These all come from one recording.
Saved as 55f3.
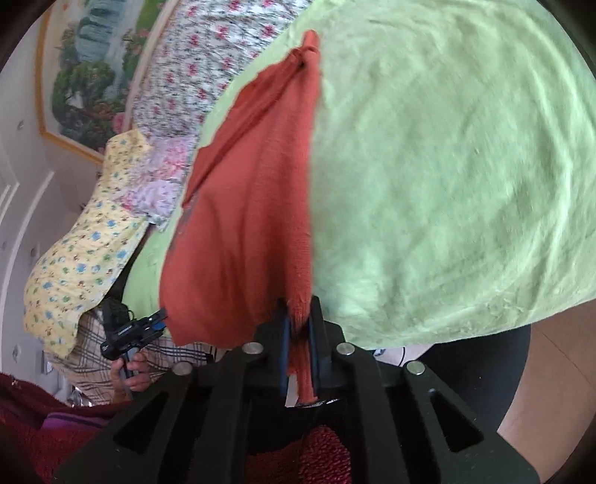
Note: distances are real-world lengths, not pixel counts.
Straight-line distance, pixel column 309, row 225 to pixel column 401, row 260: 0.042m.
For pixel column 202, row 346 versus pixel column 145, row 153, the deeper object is pixel column 145, row 153.
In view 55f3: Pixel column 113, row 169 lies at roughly 0.733m from the camera.
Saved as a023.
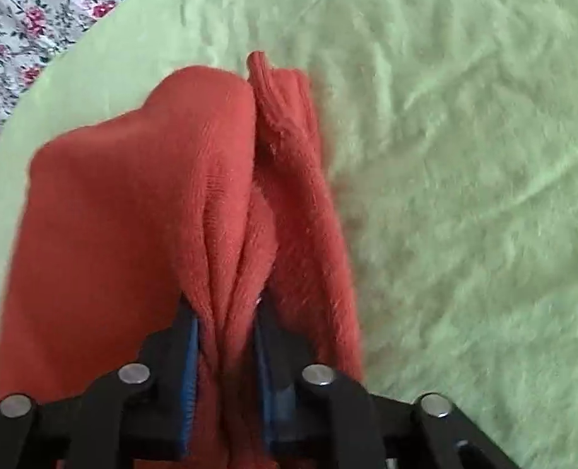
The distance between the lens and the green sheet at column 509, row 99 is 0.106m.
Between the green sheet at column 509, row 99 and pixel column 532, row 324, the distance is 0.068m.
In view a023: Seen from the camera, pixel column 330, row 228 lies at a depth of 0.115m.
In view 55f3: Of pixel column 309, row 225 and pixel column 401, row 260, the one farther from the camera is pixel column 309, row 225.
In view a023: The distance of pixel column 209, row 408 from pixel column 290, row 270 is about 0.045m.
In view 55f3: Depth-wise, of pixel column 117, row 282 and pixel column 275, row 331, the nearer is pixel column 275, row 331.
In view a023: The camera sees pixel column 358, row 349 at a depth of 0.102m.
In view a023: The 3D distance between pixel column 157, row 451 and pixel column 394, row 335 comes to 0.070m.
